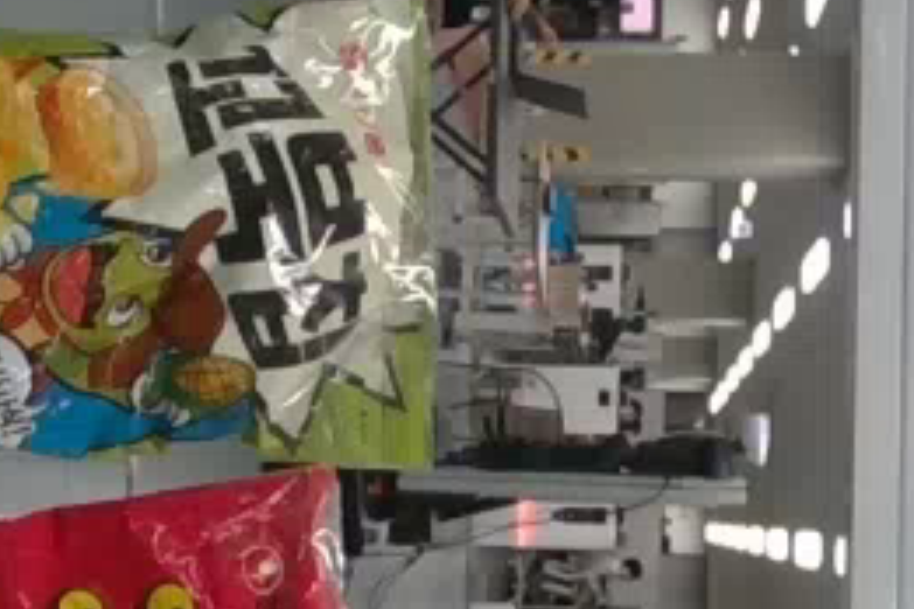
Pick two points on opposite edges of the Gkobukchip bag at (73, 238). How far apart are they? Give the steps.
True span ~ 12.9 cm
Edge pixels: (60, 36), (87, 451)
Apparent span = sqrt((87 - 60)**2 + (451 - 36)**2) = 416 px
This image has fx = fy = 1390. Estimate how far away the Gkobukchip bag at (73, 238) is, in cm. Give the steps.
Depth = focal length * true span / apparent span = 1390 * 12.9 / 416 = 43.1 cm
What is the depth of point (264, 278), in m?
0.429
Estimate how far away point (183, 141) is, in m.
0.420
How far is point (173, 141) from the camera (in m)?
0.420
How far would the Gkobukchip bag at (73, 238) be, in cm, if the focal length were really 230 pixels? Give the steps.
Depth = focal length * true span / apparent span = 230 * 12.9 / 416 = 7.1 cm
